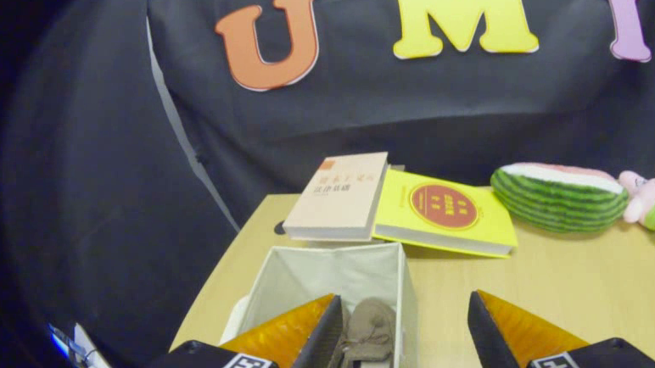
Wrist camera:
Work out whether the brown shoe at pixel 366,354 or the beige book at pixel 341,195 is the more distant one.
beige book

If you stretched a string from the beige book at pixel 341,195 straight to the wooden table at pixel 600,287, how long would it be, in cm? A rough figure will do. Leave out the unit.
55

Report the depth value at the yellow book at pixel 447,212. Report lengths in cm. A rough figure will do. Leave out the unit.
48

